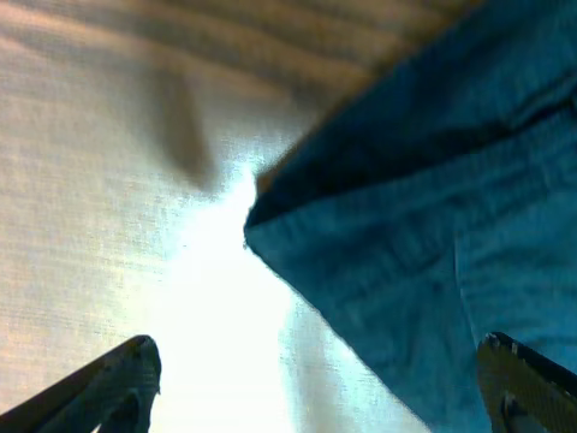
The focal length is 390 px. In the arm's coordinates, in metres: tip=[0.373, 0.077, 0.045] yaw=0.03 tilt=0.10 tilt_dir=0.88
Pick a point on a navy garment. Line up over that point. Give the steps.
Navy garment: pixel (480, 209)
Where the gripper would land: (307, 253)
Offset right in the image ≈ 0.064 m
Offset up in the image ≈ 0.016 m
Image right, in the arm's axes = (cos(yaw), sin(yaw)) = (cos(0.03), sin(0.03)) = (1.000, 0.030)
Image up, in the arm's axes = (-sin(yaw), cos(yaw)) = (-0.030, 1.000)
Move = offset right * image right + offset up * image up = 0.064 * (1.000, 0.030) + 0.016 * (-0.030, 1.000) = (0.064, 0.018) m
New position = tip + move = (0.373, 0.077) + (0.064, 0.018) = (0.437, 0.095) m
Distance to move = sqrt(0.064^2 + 0.018^2) = 0.066 m
Lined up already (within 0.02 m)? 0.066 >= 0.02, so no
